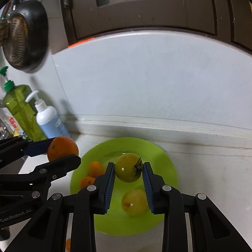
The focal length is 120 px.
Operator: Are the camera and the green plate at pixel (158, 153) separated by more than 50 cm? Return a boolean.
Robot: false
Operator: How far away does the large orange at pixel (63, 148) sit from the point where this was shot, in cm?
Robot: 12.0 cm
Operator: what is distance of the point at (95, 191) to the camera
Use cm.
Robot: 7.2 cm
